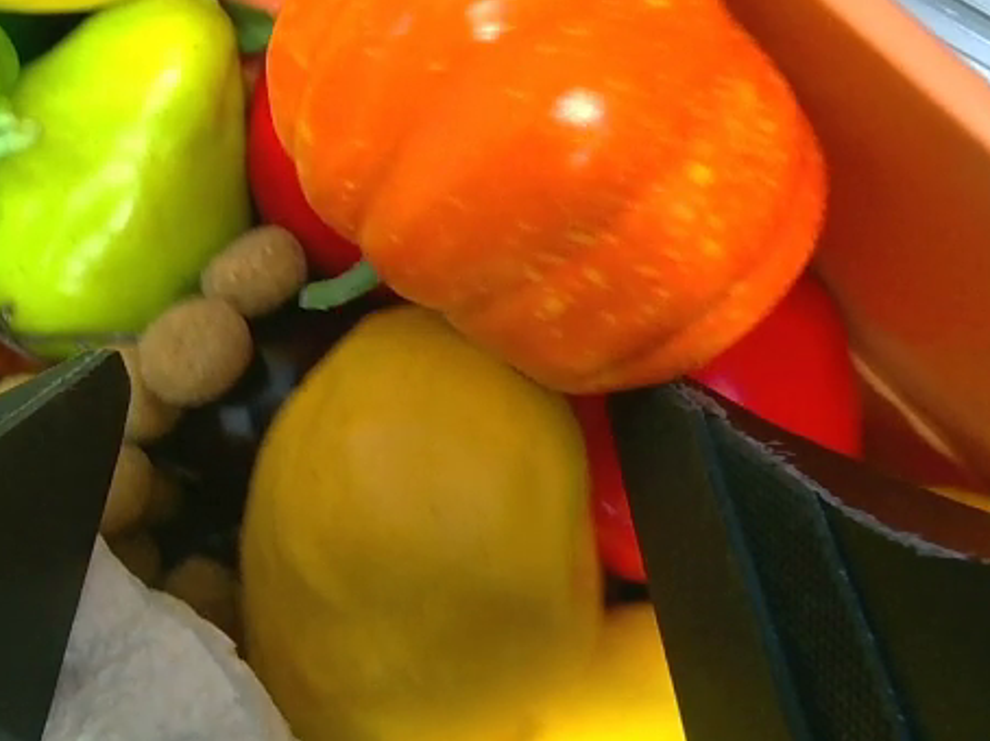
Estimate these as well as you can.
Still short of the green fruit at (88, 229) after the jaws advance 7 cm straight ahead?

no

